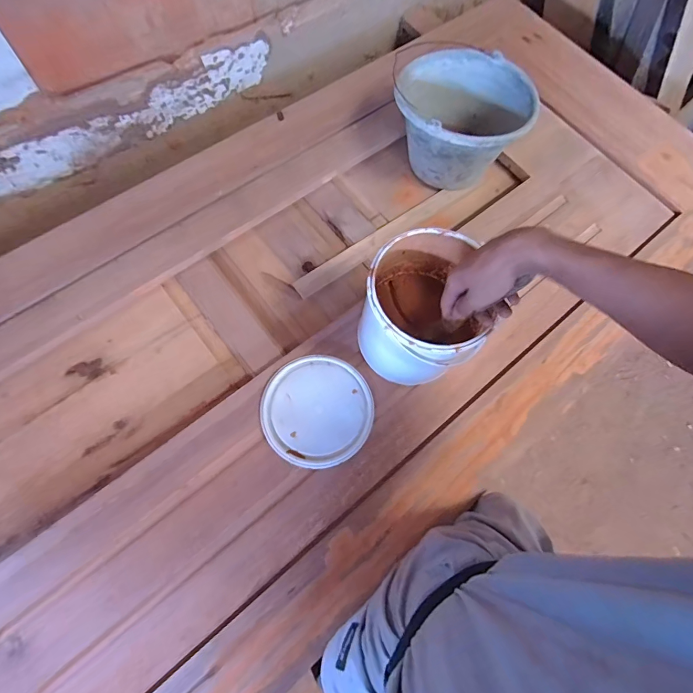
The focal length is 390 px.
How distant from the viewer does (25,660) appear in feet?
1.638

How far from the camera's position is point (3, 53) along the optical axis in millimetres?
650

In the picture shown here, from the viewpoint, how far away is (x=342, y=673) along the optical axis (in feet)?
1.472

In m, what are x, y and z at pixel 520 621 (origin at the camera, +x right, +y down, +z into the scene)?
(0.131, 0.207, 0.293)

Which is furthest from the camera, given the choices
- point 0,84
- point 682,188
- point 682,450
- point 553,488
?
point 682,450

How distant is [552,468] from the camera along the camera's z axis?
1.503 metres

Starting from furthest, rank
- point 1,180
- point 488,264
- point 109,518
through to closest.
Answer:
point 1,180 → point 109,518 → point 488,264

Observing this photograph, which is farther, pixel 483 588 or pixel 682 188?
pixel 682 188

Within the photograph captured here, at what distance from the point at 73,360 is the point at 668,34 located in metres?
1.699

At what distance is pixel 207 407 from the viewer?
64.6cm

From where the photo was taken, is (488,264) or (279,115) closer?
(488,264)

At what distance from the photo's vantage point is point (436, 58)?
0.773 m

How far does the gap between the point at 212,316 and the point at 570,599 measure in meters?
0.640

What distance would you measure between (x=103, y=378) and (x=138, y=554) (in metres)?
0.292

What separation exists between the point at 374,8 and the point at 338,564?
1.304m

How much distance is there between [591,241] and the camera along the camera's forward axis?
78.7cm

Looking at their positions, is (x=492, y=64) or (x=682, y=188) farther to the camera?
(x=682, y=188)

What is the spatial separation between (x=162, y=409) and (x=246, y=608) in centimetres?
32.7

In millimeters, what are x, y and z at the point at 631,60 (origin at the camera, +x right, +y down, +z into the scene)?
(863, -866, 1177)

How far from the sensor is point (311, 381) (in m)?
0.636

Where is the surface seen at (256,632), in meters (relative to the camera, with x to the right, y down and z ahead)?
(-0.122, 0.386, 0.525)

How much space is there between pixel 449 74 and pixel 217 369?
73.8 cm

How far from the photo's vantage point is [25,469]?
24.02 inches
